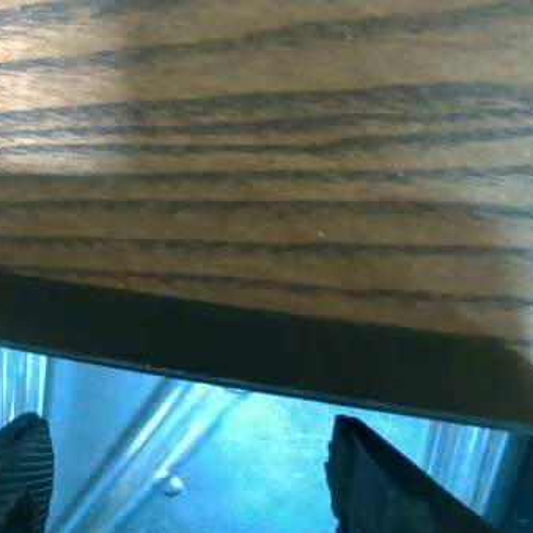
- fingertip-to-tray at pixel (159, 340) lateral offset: Left by 0.007 m
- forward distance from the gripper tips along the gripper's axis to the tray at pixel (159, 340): 0.008 m
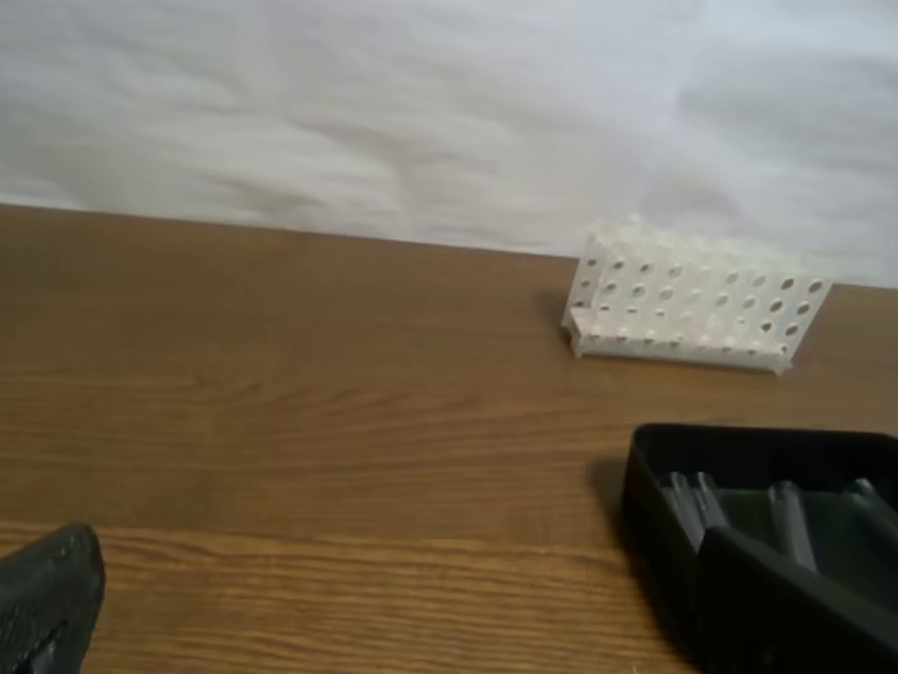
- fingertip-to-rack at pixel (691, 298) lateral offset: Right by 0.218 m
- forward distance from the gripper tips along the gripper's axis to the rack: 0.365 m
